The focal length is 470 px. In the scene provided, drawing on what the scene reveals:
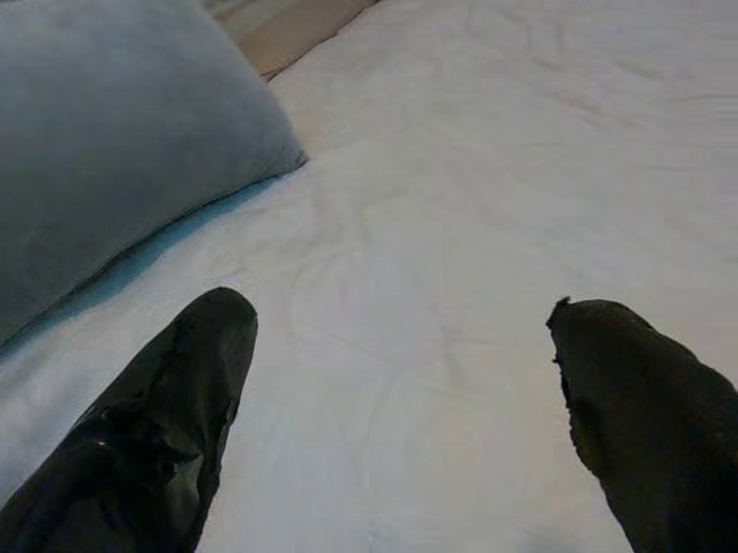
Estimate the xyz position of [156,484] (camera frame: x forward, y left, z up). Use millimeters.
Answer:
(61, 28, -28)

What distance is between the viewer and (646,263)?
0.33 m

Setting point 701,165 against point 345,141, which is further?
point 345,141

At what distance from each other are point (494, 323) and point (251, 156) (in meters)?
0.29

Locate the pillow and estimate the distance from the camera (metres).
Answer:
[115,128], 0.366 metres

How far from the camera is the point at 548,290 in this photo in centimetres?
32.7

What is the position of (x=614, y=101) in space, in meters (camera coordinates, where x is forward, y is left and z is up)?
(0.508, -0.270, 0.187)

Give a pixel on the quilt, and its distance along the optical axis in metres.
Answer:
(437, 230), 0.389 metres

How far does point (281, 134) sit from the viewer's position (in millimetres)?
484

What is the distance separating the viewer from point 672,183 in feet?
1.29

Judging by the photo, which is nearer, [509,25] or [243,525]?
[243,525]

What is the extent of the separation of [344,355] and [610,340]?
23.9 centimetres

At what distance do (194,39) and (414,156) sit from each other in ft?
0.77

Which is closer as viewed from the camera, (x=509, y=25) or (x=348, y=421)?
(x=348, y=421)

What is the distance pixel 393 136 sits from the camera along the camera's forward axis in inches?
20.40

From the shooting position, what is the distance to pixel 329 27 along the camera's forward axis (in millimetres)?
871

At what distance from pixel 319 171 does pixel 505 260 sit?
225 millimetres

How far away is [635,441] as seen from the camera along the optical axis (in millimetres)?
72

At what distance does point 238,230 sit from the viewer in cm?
42.5
